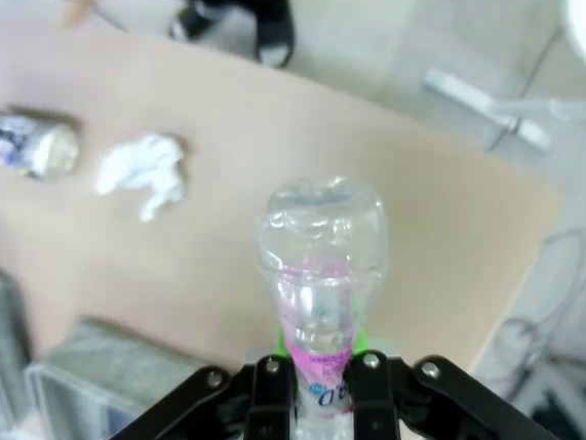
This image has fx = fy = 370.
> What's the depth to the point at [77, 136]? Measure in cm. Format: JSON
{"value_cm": 29}
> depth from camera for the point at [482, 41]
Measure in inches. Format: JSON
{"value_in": 40}
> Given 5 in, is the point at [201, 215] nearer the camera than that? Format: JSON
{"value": false}
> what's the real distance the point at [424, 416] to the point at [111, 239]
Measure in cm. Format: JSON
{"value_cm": 30}
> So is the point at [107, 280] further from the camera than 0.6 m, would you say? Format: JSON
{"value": false}
